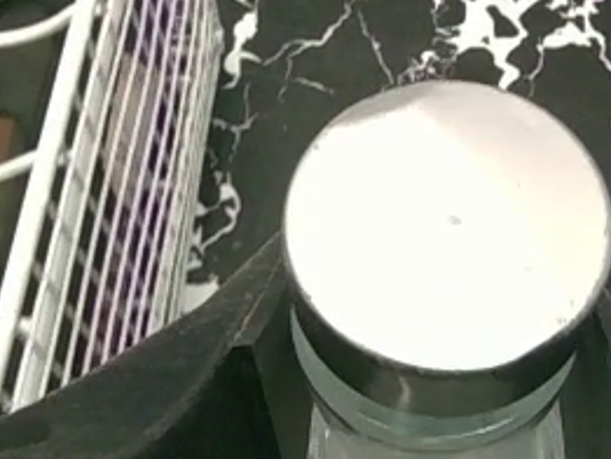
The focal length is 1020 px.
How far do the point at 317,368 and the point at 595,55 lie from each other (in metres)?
0.311

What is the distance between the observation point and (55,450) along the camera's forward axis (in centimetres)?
7.3

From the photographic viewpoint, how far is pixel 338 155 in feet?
0.352

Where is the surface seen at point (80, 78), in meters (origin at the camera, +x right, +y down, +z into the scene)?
(-0.048, -0.033, 0.227)

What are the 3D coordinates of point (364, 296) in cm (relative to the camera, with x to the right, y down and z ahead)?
(0.6, 0.6, 10.1)

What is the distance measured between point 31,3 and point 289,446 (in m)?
0.241

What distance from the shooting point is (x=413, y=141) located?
0.351 feet

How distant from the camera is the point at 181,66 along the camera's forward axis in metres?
0.325

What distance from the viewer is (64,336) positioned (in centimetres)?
23.7

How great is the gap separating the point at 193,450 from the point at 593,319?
0.047 meters

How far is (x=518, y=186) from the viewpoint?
0.104 metres

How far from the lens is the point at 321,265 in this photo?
103 millimetres

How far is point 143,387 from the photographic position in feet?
0.296

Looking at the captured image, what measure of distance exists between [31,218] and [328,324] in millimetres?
126

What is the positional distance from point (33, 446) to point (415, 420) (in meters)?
0.046

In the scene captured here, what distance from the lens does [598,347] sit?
99 millimetres

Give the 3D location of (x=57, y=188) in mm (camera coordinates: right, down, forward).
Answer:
(-53, -10, 230)
